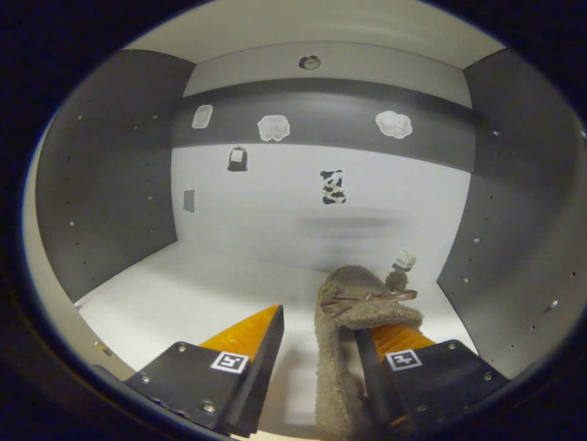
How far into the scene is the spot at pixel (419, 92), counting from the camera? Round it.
18 centimeters.
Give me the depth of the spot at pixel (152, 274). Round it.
24 centimeters.
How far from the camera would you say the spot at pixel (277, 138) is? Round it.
25 centimeters.
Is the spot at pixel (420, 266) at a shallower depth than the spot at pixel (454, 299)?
No.
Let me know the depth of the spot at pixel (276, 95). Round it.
23 centimeters.
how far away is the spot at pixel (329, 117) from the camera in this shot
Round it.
23 centimeters.
